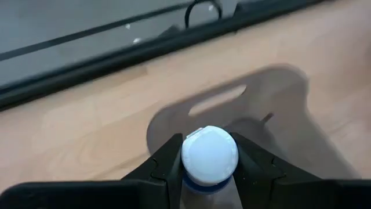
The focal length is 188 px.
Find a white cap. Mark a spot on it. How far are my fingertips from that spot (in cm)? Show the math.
Where the fingertips would meet: pixel (204, 139), depth ≈ 11.0 cm
White cap: pixel (209, 155), depth ≈ 8.6 cm
Ahead = object depth - fingertip depth = 8.6 - 11.0 = -2.4 cm
Right of the fingertips ≈ 0.1 cm
Down from the fingertips ≈ 0.4 cm
Distance = √(ahead² + right² + down²) = √((-2.4)² + 0.1² + 0.4²) = 2.4 cm
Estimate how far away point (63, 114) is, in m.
0.214
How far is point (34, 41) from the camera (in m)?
0.994
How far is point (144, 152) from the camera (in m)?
0.199
